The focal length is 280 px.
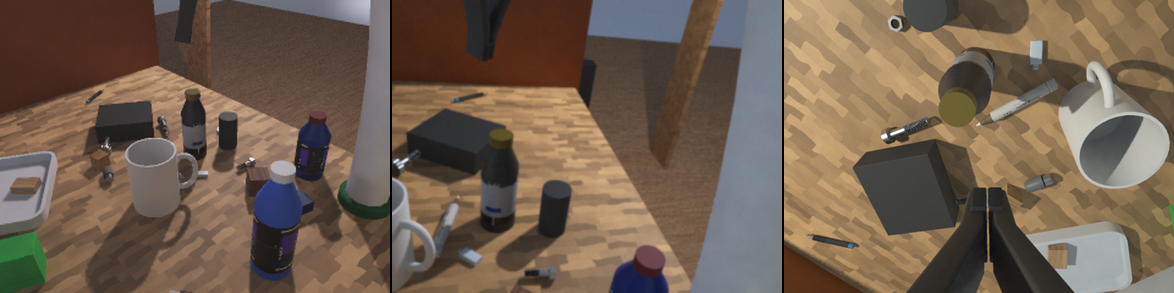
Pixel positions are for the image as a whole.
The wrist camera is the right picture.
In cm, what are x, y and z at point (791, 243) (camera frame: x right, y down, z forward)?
(-36.2, 18.7, 55.0)

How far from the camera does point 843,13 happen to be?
344 millimetres

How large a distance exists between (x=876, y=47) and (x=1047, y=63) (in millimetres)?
216

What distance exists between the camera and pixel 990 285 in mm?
559

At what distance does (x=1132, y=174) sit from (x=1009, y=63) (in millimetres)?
190

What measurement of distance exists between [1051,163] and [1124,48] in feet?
0.577

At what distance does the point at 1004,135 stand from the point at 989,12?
159mm

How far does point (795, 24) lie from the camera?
0.355 m

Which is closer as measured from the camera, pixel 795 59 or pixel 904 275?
pixel 795 59

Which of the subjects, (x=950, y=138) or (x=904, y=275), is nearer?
(x=950, y=138)

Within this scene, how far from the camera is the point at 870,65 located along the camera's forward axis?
1.218 feet

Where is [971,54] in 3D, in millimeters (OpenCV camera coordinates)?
(-8, -98, 305)

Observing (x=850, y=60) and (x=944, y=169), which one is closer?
(x=850, y=60)

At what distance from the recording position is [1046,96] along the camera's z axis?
0.371 metres

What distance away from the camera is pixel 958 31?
34.2cm

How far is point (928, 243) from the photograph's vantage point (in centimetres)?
51.9

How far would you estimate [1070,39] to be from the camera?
1.103 feet
